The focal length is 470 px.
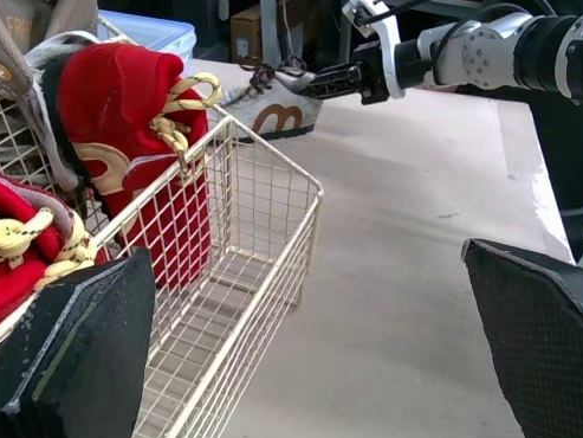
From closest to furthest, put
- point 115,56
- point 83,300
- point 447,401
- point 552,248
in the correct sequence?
point 83,300 < point 115,56 < point 447,401 < point 552,248

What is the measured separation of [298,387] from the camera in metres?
0.30

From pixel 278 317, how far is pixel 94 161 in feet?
0.57

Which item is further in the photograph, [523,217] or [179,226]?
[523,217]

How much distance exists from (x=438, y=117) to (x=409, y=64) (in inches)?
6.90

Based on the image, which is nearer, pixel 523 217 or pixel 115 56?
pixel 115 56

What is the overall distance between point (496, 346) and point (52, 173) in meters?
0.24

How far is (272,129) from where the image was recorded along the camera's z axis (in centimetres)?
54.8

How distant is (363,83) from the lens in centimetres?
49.8

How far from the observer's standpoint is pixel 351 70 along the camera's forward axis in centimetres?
49.5

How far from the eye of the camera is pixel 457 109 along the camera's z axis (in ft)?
2.11

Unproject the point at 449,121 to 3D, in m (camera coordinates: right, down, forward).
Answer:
(0.206, -0.127, 0.617)

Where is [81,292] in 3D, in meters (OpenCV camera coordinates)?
(-0.033, 0.012, 0.071)

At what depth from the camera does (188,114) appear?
262 mm

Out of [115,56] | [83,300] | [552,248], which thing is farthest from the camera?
[552,248]

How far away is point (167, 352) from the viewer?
0.31 m

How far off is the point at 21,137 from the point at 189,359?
6.65 inches

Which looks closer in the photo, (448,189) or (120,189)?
(120,189)

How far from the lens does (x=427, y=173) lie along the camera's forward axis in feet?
1.70

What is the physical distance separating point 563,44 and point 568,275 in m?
0.35

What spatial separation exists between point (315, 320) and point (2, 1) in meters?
0.27

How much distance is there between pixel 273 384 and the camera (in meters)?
0.30

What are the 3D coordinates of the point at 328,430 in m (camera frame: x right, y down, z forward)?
(0.023, 0.128, 0.278)
